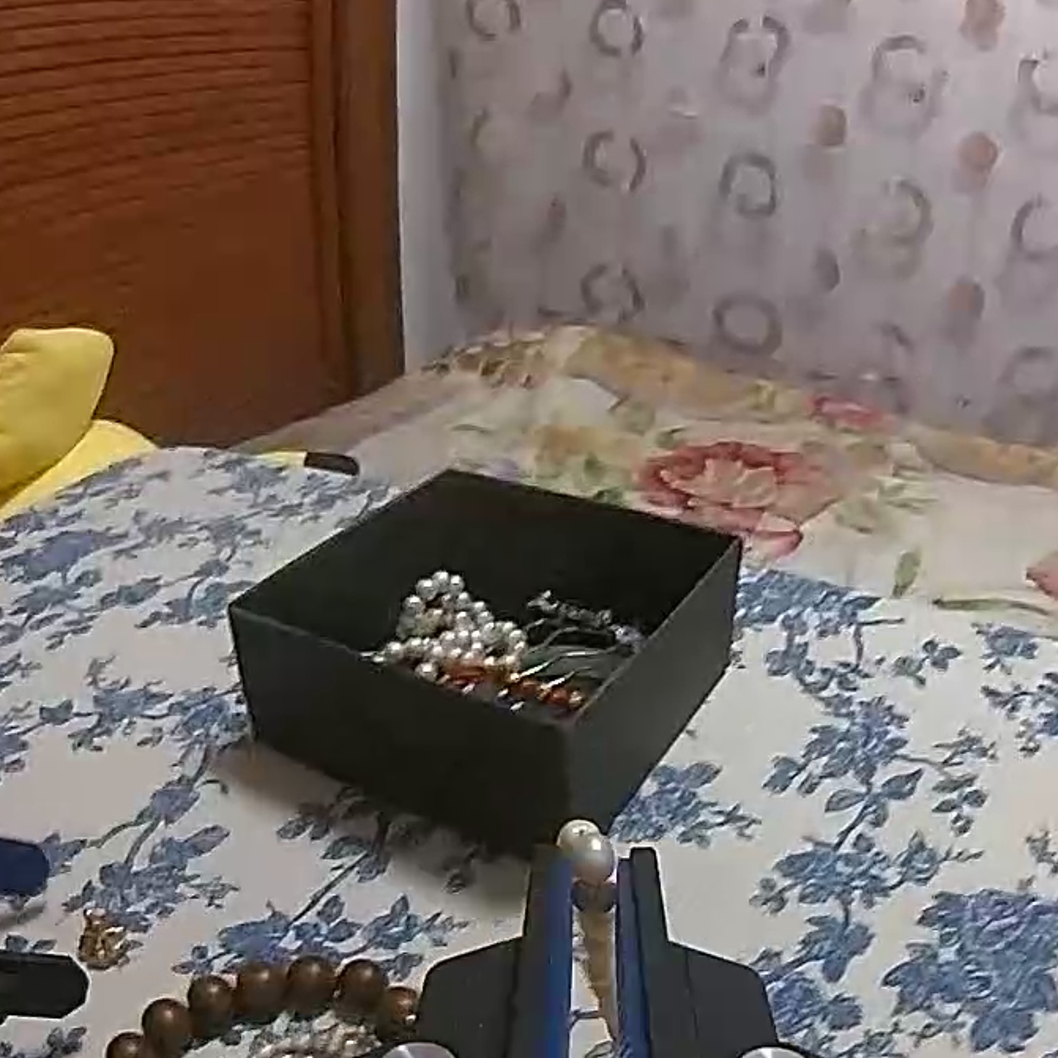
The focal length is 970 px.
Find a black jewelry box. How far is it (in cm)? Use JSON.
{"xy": [505, 774], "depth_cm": 26.6}
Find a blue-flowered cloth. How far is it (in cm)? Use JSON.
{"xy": [1022, 874], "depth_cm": 27.7}
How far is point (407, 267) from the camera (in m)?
2.351
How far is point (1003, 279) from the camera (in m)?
1.837
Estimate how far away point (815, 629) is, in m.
0.395
